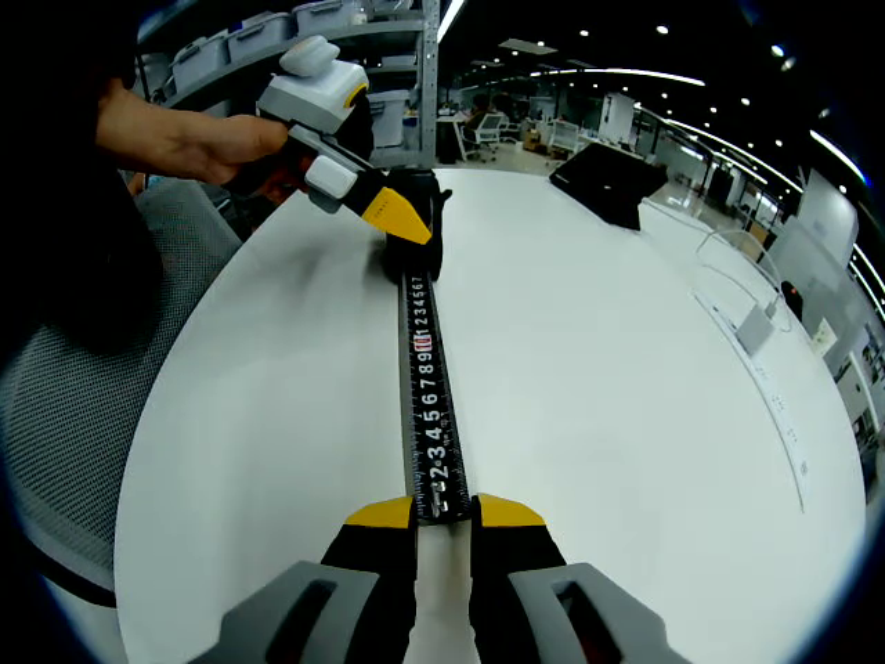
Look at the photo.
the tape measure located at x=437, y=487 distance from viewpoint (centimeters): 11
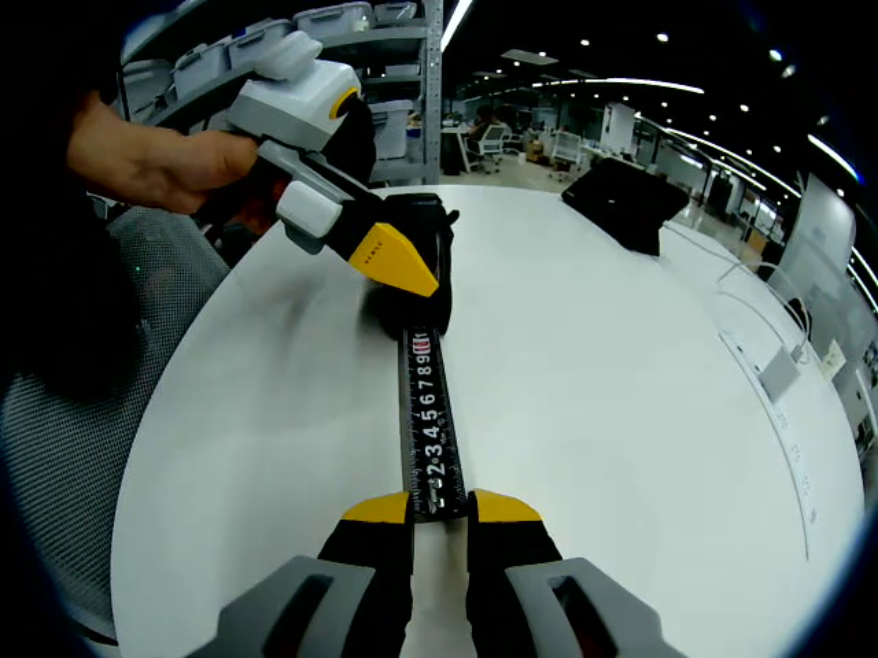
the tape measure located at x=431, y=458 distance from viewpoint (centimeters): 12
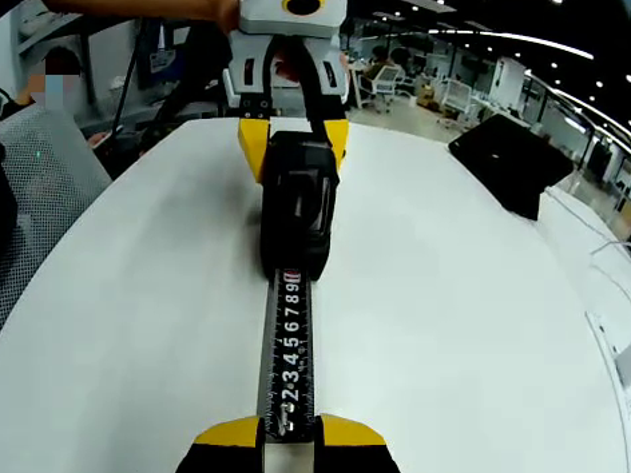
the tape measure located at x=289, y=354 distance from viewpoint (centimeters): 14
